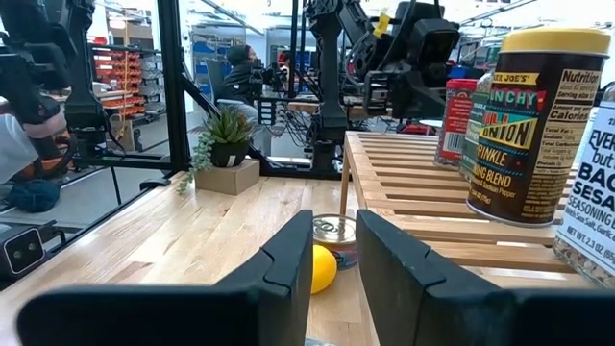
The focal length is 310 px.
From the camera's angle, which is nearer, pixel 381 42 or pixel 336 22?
pixel 381 42

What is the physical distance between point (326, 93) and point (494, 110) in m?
0.550

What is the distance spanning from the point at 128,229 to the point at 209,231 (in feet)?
0.421

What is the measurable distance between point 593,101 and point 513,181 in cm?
5.6

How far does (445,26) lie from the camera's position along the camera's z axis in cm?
38.9

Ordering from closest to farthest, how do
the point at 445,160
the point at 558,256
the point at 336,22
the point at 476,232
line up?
the point at 558,256, the point at 476,232, the point at 445,160, the point at 336,22

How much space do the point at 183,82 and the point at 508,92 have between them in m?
0.698

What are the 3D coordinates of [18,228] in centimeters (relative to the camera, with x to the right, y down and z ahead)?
(-36.2, 6.9, 38.6)

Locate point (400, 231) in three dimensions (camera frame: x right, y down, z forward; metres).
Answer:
(0.026, 0.016, 0.085)

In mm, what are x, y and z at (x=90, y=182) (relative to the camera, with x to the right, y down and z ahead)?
(-2147, 87, 3057)

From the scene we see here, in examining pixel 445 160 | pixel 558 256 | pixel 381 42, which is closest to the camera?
pixel 558 256

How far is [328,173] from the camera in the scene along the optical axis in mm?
760

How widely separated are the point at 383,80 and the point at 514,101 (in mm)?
238

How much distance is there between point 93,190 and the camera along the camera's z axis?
285.7 cm

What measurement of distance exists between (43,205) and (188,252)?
2761 mm

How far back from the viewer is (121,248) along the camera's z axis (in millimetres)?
443

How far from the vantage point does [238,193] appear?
64.8cm

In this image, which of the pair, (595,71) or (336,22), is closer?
(595,71)

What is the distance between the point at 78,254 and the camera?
424 millimetres

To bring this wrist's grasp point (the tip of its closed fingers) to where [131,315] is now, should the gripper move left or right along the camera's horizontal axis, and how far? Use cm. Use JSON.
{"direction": "left", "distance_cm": 3.0}

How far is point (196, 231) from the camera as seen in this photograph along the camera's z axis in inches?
19.64

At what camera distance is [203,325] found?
1.33 inches

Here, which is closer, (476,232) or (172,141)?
(476,232)

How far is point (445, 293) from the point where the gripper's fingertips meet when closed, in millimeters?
56

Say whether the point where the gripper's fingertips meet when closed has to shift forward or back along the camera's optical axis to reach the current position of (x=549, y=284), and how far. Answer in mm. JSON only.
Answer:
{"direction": "forward", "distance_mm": 24}

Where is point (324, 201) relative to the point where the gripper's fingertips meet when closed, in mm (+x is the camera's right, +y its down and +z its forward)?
(26, 38, 521)

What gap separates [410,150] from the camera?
0.349 m
